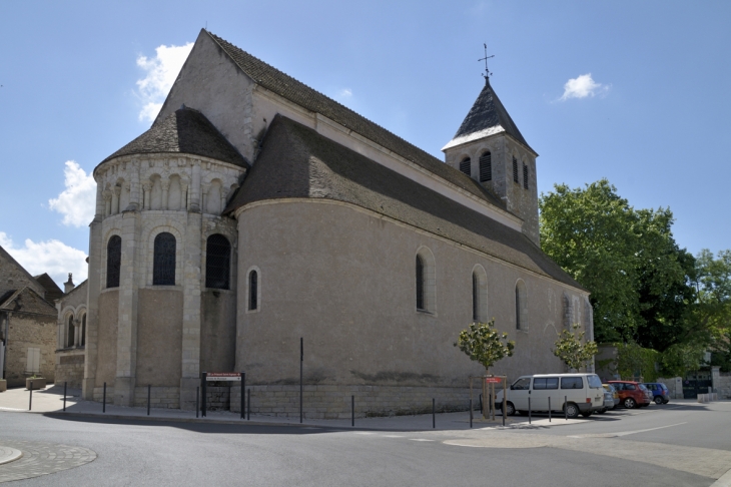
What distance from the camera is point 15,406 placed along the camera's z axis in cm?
2416

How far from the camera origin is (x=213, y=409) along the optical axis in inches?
922

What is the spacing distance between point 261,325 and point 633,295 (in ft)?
118

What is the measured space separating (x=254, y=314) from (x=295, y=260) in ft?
7.57

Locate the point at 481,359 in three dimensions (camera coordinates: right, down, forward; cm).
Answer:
(404, 404, 2419)

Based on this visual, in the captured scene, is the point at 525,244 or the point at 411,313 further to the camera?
the point at 525,244

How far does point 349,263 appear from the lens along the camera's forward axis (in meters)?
23.7

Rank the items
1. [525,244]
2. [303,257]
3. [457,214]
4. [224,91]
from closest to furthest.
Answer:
[303,257], [224,91], [457,214], [525,244]

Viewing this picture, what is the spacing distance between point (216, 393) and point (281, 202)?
22.5 feet

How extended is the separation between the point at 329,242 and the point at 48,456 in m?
13.5

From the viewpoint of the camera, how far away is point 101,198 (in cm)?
2642

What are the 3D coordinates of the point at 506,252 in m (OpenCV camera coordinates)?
(7.31, 0.44, 36.00)

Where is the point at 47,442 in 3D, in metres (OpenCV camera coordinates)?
(-5.82, 3.64, 12.69)

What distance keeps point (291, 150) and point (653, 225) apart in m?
37.7

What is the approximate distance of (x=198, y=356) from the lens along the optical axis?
2362 cm

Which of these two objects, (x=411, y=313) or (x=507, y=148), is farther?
(x=507, y=148)

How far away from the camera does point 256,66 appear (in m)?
29.7

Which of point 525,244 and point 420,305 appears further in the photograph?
point 525,244

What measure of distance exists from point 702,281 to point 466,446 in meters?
50.1

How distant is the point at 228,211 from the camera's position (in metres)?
24.9

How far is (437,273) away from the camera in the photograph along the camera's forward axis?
2886 cm

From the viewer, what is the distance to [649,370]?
50.8m

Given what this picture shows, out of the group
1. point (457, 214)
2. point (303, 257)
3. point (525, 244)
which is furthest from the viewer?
point (525, 244)
